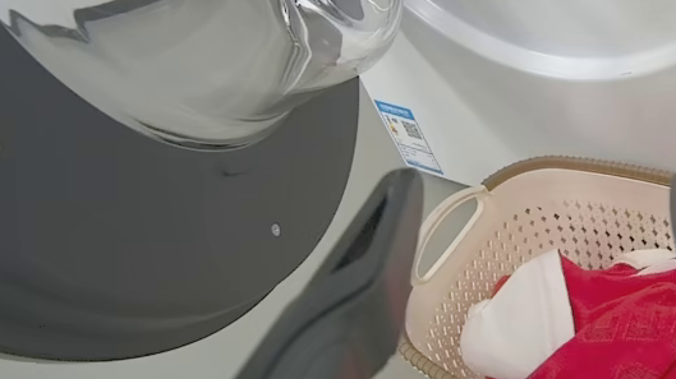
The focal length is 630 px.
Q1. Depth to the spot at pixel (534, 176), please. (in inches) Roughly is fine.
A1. ~21 inches.

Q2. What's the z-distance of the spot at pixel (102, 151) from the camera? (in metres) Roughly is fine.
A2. ~0.28 metres.

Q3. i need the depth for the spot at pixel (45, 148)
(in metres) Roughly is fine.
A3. ~0.26 metres.

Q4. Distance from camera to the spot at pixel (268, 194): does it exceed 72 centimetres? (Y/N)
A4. N.

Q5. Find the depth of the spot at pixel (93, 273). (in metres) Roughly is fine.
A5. ~0.28 metres.

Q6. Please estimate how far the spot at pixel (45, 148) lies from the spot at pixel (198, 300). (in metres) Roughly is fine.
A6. ~0.10 metres.

